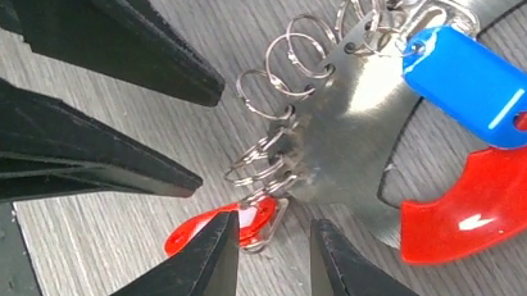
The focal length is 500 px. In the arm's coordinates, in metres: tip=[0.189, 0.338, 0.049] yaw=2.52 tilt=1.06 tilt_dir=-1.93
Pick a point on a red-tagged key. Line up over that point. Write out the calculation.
Red-tagged key: pixel (259, 218)
Going straight down, the gripper lands at: (312, 231)
Offset right in the picture: about -0.015 m
Offset up in the picture: about 0.004 m
Picture right, in the arm's axes = (cos(yaw), sin(yaw)) = (cos(2.52), sin(2.52)) = (-0.813, 0.582)
Picture up, in the arm's axes = (-sin(yaw), cos(yaw)) = (-0.582, -0.813)
Move = offset right * picture right + offset up * picture up = -0.015 * (-0.813, 0.582) + 0.004 * (-0.582, -0.813) = (0.010, -0.012) m
Target = tip + move = (0.189, 0.338) + (0.010, -0.012) = (0.199, 0.326) m
Length of the move = sqrt(0.010^2 + (-0.012)^2) = 0.016 m
Lined up before moving (within 0.02 m)? 0.016 < 0.02, so yes
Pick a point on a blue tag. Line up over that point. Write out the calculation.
Blue tag: pixel (490, 96)
Going straight down, the gripper lands at: (312, 231)
Offset right in the picture: about 0.061 m
Offset up in the picture: about 0.038 m
Picture right, in the arm's axes = (cos(yaw), sin(yaw)) = (cos(2.52), sin(2.52)) = (-0.813, 0.582)
Picture up, in the arm's axes = (-sin(yaw), cos(yaw)) = (-0.582, -0.813)
Move = offset right * picture right + offset up * picture up = 0.061 * (-0.813, 0.582) + 0.038 * (-0.582, -0.813) = (-0.072, 0.005) m
Target = tip + move = (0.189, 0.338) + (-0.072, 0.005) = (0.117, 0.343) m
Length of the move = sqrt((-0.072)^2 + 0.005^2) = 0.072 m
Lined up before moving (within 0.02 m)? 0.072 >= 0.02, so no
